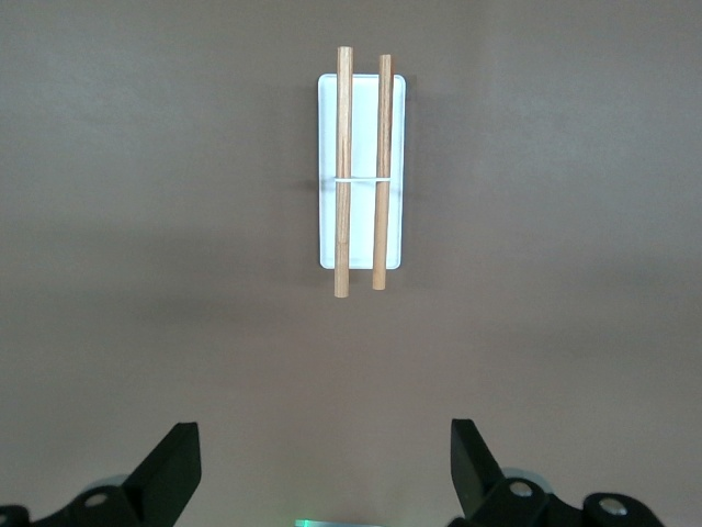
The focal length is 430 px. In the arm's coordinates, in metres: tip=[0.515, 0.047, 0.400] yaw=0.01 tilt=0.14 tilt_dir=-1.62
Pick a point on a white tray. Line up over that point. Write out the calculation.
White tray: pixel (364, 120)
Going straight down, the gripper lands at: (346, 267)
Error right in the image ≈ 0.023 m
Error up in the image ≈ 0.156 m
Image right, in the arm's axes = (cos(yaw), sin(yaw)) = (cos(0.01), sin(0.01)) = (1.000, 0.010)
Image up, in the arm's axes = (-sin(yaw), cos(yaw)) = (-0.010, 1.000)
Move = error right × image right + error up × image up = 0.023 × (1.000, 0.010) + 0.156 × (-0.010, 1.000) = (0.021, 0.156) m
New position = tip + move = (0.515, 0.047) + (0.021, 0.156) = (0.536, 0.203) m
Distance to move = √(0.021² + 0.156²) = 0.157 m
Lined up before moving (within 0.02 m)? 0.157 ≥ 0.02, so no
